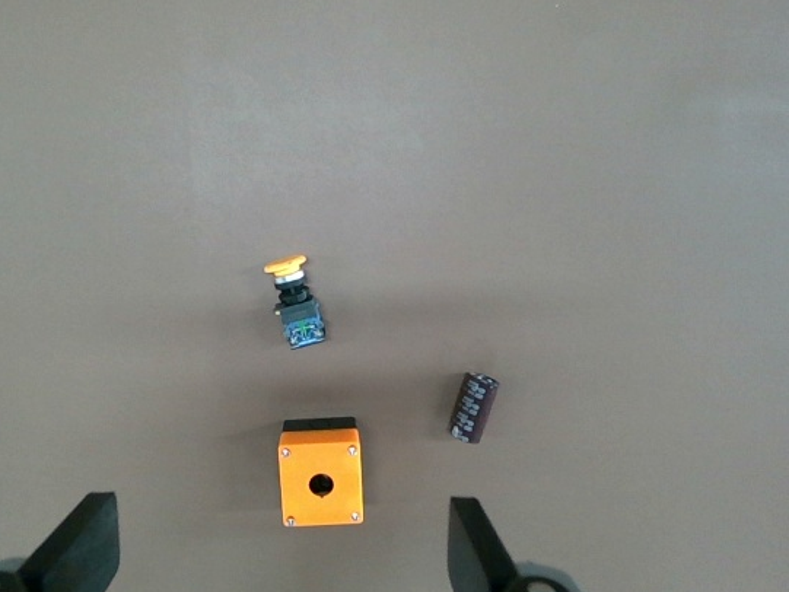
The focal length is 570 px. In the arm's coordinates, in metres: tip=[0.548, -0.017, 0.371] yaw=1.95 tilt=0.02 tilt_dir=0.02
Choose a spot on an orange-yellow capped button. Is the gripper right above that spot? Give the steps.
Orange-yellow capped button: pixel (295, 305)
Spot straight below the gripper: (312, 319)
Offset right in the picture ≈ -0.015 m
Offset up in the picture ≈ 0.014 m
Picture right, in the arm's axes = (cos(yaw), sin(yaw)) = (cos(1.95), sin(1.95)) = (-0.370, 0.929)
Picture up, in the arm's axes = (-sin(yaw), cos(yaw)) = (-0.929, -0.370)
Move = offset right × picture right + offset up × picture up = -0.015 × (-0.370, 0.929) + 0.014 × (-0.929, -0.370) = (-0.007, -0.019) m
Goal = tip + move = (0.548, -0.017) + (-0.007, -0.019) = (0.541, -0.036) m
Length of the move = √((-0.007)² + (-0.019)²) = 0.02025 m
Lined up (within 0.02 m)? 0.02025 ≥ 0.02, so no
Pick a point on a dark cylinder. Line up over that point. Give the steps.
Dark cylinder: pixel (476, 407)
Spot straight below the gripper: (312, 319)
Offset right in the picture ≈ 0.150 m
Offset up in the picture ≈ -0.086 m
Picture right, in the arm's axes = (cos(yaw), sin(yaw)) = (cos(1.95), sin(1.95)) = (-0.370, 0.929)
Picture up, in the arm's axes = (-sin(yaw), cos(yaw)) = (-0.929, -0.370)
Move = offset right × picture right + offset up × picture up = 0.150 × (-0.370, 0.929) + (-0.086) × (-0.929, -0.370) = (0.024, 0.171) m
Goal = tip + move = (0.548, -0.017) + (0.024, 0.171) = (0.572, 0.154) m
Length of the move = √(0.024² + 0.171²) = 0.173 m
Lined up before the move (within 0.02 m)? 0.173 ≥ 0.02, so no
